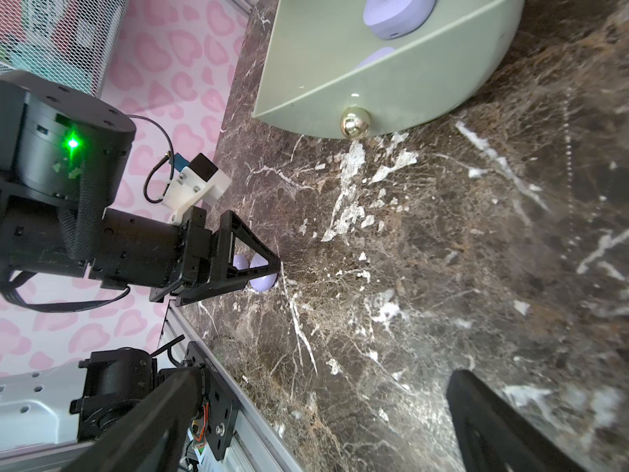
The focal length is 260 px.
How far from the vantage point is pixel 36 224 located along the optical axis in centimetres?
17.7

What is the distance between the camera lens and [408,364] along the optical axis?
0.614ft

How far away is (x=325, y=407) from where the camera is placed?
0.233m

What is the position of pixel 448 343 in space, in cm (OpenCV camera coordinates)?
(8.7, 6.5, 17.0)

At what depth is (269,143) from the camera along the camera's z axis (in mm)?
429

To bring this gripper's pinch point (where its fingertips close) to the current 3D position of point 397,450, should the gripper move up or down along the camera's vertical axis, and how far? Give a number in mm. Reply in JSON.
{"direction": "down", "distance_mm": 86}

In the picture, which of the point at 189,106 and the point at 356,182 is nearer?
the point at 356,182

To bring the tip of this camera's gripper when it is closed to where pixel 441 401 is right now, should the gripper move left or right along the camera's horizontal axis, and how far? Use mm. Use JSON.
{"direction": "right", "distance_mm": 79}

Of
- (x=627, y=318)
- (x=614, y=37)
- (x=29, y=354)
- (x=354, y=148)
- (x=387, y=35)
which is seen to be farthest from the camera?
(x=29, y=354)

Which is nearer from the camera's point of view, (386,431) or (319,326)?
(386,431)

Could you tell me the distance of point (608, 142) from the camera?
134 millimetres

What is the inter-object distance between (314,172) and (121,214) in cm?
19.6

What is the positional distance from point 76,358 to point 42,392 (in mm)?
383

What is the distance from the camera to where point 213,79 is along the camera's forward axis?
2.203ft

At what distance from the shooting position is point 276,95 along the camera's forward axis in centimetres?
26.3

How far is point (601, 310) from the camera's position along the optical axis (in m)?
0.124

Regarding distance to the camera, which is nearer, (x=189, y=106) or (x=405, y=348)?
(x=405, y=348)

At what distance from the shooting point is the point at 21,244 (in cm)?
17.4

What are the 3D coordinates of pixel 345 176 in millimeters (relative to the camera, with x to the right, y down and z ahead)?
(33, -59, 276)

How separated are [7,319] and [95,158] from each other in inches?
22.25

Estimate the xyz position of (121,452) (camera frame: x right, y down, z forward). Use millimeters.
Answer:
(-46, 48, 63)

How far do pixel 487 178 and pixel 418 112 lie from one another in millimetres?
62

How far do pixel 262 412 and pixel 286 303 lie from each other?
0.116 m

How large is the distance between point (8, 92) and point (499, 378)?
1.019ft

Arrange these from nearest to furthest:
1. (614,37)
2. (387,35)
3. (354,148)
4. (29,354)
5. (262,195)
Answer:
(614,37)
(387,35)
(354,148)
(262,195)
(29,354)

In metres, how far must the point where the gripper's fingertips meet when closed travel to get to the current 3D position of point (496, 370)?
0.117

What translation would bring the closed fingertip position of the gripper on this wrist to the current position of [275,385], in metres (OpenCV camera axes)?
(-0.045, 0.102, 0.196)
